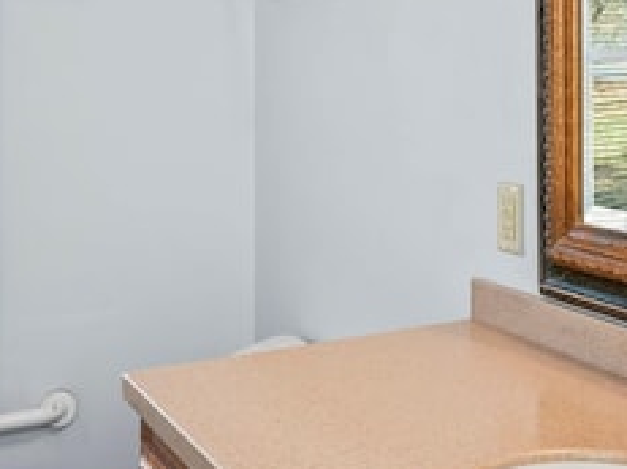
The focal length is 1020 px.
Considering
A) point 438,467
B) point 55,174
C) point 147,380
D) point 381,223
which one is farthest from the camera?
point 55,174

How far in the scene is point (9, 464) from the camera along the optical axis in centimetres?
258

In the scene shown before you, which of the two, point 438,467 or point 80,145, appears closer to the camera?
point 438,467

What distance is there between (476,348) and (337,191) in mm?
767

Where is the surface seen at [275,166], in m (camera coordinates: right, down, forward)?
(-0.09, -0.17, 2.62)

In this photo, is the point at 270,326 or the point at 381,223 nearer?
the point at 381,223

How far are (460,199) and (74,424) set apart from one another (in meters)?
1.24

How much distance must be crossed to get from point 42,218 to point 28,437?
20.5 inches

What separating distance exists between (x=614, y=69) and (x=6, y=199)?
1.54 m

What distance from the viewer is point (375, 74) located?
211 cm

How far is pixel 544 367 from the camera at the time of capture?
1507 mm

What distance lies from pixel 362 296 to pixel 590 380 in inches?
33.3

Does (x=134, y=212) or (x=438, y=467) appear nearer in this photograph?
(x=438, y=467)

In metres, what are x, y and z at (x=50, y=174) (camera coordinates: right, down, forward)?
(-0.61, -0.15, 2.52)

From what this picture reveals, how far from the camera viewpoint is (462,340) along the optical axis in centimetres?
168

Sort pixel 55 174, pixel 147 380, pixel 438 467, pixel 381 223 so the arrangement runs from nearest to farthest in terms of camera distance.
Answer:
pixel 438 467 < pixel 147 380 < pixel 381 223 < pixel 55 174

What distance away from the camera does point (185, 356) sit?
2.72 meters

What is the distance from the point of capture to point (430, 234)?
6.46 feet

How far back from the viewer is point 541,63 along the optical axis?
62.9 inches

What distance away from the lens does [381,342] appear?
1.67 m

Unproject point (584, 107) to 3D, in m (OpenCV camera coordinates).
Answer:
(0.42, -0.19, 1.52)

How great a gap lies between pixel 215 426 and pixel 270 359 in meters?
0.29

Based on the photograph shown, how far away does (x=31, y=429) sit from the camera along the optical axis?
2.57 m
